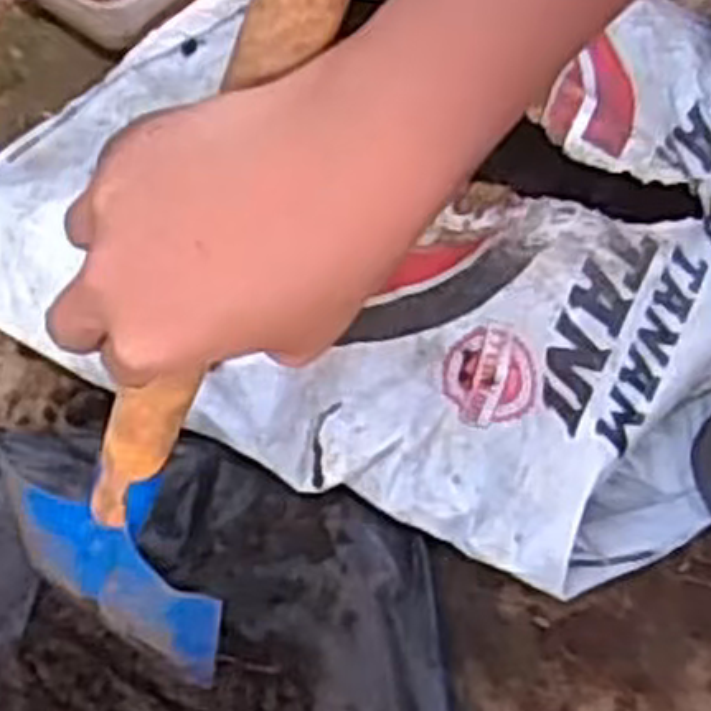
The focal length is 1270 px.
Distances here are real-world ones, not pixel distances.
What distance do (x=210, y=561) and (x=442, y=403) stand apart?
0.473 ft

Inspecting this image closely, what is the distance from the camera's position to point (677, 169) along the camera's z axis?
26.88 inches

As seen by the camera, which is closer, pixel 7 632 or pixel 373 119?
pixel 373 119

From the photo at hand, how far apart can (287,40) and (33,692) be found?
1.313 ft

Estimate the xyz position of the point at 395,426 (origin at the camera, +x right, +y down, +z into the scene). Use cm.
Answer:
(2.0, 3.6, 65.4)

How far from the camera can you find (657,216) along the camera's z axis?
2.221ft

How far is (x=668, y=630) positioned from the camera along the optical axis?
66.2cm

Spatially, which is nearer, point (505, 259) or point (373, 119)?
point (373, 119)

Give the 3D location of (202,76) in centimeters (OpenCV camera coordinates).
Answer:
(-9.2, -16.7, 75.6)

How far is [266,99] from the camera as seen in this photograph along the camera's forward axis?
1.123 ft

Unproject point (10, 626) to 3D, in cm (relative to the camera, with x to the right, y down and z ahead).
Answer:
(-17.0, 13.3, 63.9)

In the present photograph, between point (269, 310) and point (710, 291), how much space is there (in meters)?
0.383

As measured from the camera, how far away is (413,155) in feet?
1.113

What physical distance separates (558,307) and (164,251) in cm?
34.8

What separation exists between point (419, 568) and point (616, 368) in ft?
0.474

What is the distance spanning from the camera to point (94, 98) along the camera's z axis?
2.460 feet

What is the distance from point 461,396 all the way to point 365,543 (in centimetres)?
9.1

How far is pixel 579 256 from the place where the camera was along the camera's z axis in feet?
2.197

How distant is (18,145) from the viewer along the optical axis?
744 mm

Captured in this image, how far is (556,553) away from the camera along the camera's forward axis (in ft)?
2.065

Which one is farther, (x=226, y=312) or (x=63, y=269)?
(x=63, y=269)
